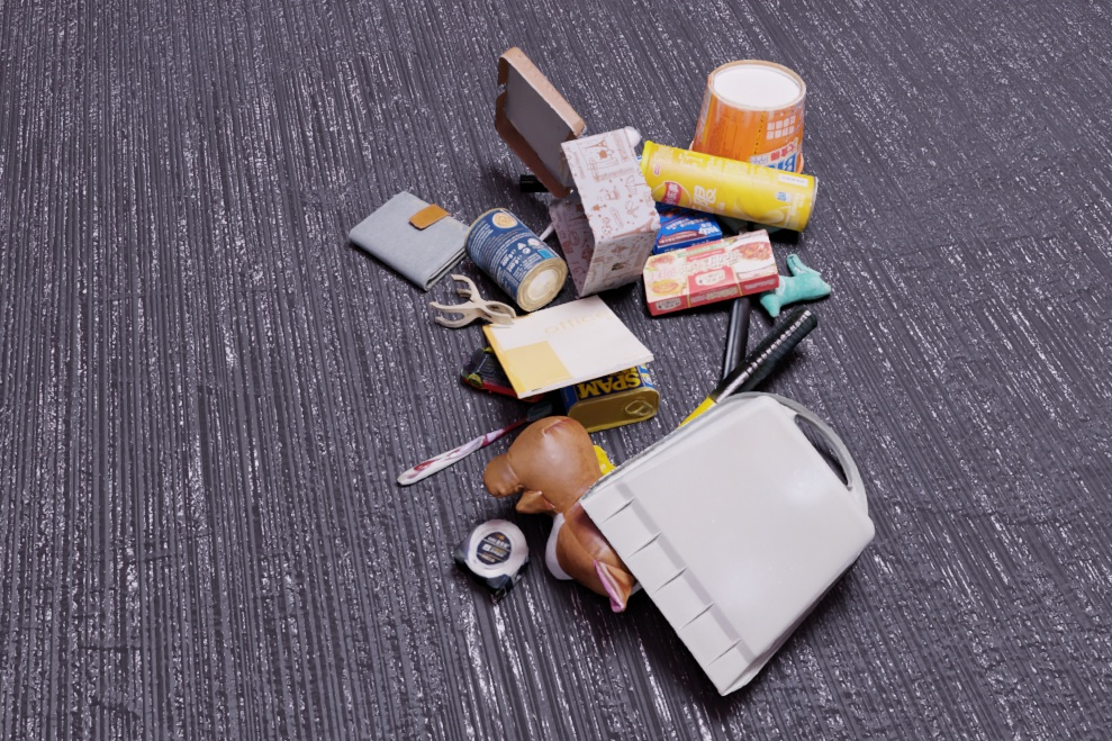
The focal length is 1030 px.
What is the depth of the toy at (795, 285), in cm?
122.1
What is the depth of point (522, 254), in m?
1.18
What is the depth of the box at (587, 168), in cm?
119.2
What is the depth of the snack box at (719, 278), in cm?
120.9
